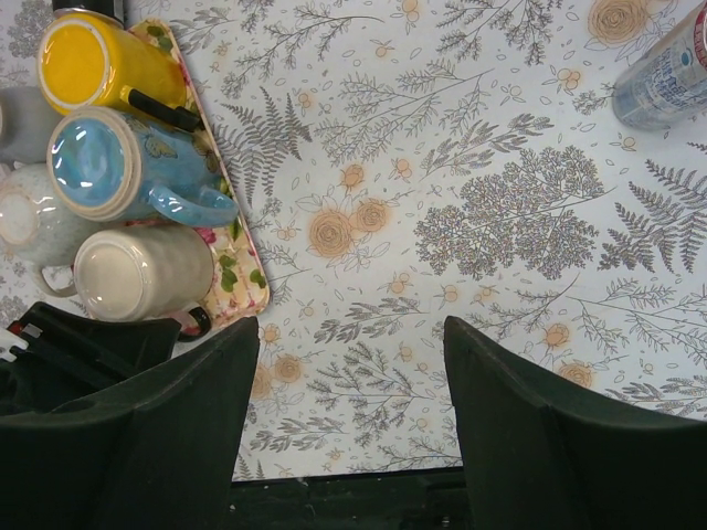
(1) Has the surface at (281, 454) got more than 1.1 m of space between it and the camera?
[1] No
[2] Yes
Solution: [1]
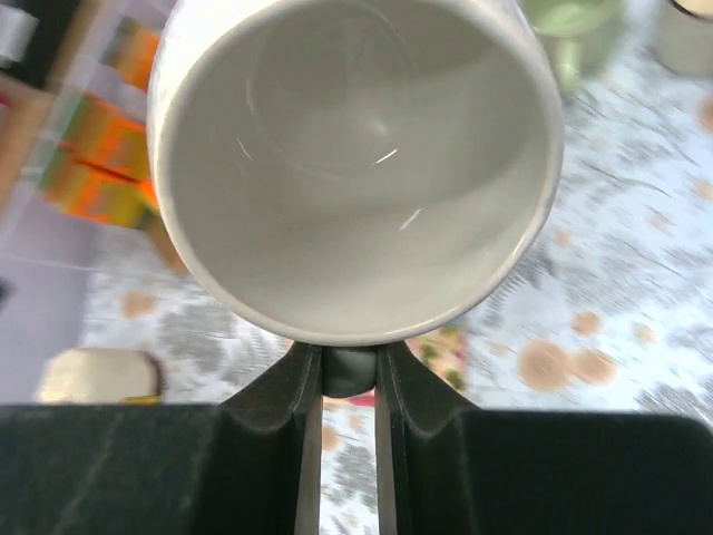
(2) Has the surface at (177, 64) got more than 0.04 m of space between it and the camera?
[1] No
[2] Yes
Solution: [2]
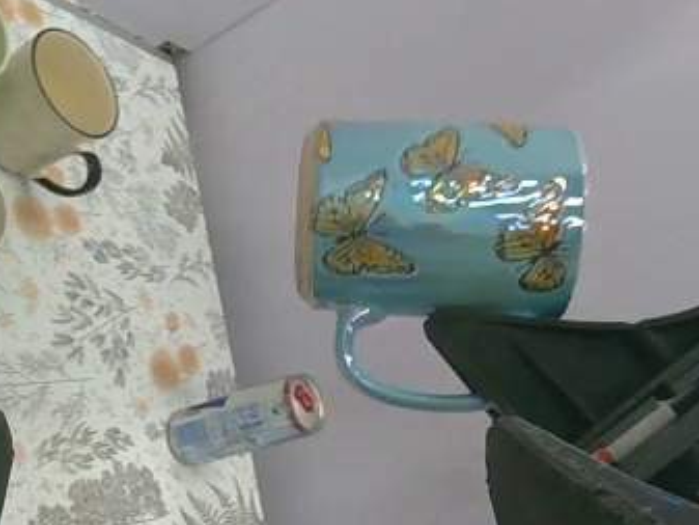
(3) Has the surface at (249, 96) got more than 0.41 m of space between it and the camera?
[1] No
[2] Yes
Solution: [2]
